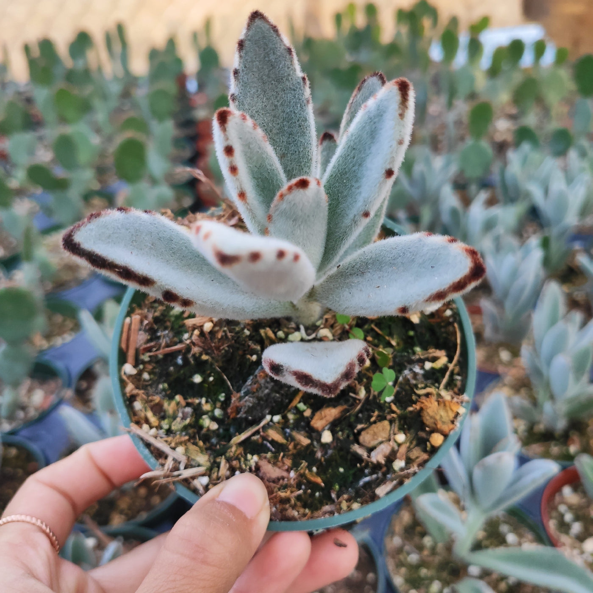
> Work out how far the small green sprout at (383,382) is from the camera's viewpoint. (Unit: centimetres) Tell me briefly.
21.3 cm, roughly.
> Which has more distance from the camera: point (513,270) or point (258,377)? Tell me briefly.
Point (513,270).
> please estimate depth for the potted succulent plant at (290,306)
(Unit: centimetres) Answer in a sentence.
The depth is 21.4 cm.
> What depth would a depth sensor at the camera report for point (198,268), in centimetres? Tell me briefly.
Maybe 19.5 cm.
> How far off is the kalanchoe tomentosa plant at (292,219) from whoever took this picture, in centimetres? Answer in a sentence.
I'd estimate 18.3 cm.
> So how far is the green plastic nursery pot at (343,515) from point (513,270), in centimetres? Tell me briefly.
About 16.2 cm.
> Estimate the camera's range to the green plastic nursery pot at (343,515). (Unit: centimetres) Answer in a sentence.
That's 20.0 cm.
